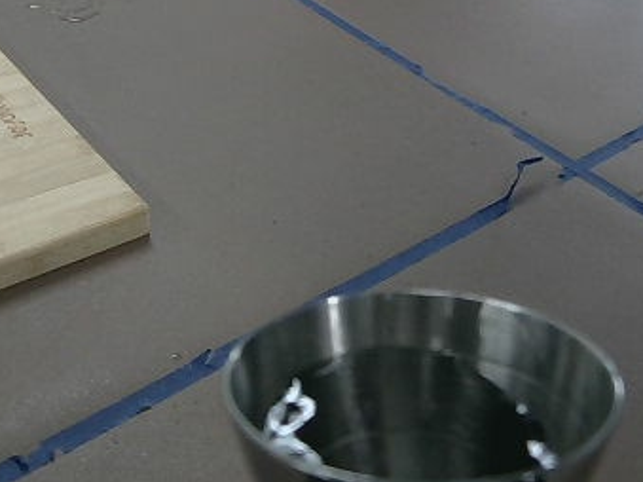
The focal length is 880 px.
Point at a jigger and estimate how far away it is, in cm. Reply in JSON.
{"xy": [423, 429], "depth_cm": 13.1}
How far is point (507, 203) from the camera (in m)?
0.488
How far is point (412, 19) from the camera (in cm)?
66.1
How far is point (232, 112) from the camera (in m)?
0.533
